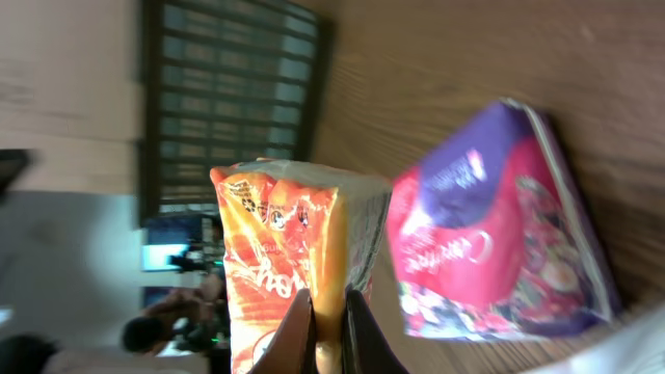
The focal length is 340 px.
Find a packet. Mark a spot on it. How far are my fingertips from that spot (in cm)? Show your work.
Where the fingertips would meet: pixel (328, 309), depth ≈ 9.5 cm
Packet: pixel (502, 271), depth ≈ 16.5 cm
Ahead = object depth - fingertip depth = 16.5 - 9.5 = 7.0 cm
Right of the fingertips ≈ 8.5 cm
Down from the fingertips ≈ 0.8 cm
Straight-line distance = √(ahead² + right² + down²) = √(7.0² + 8.5² + 0.8²) = 11.0 cm
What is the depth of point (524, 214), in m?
0.161
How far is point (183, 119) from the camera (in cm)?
48.3
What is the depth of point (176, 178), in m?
0.519
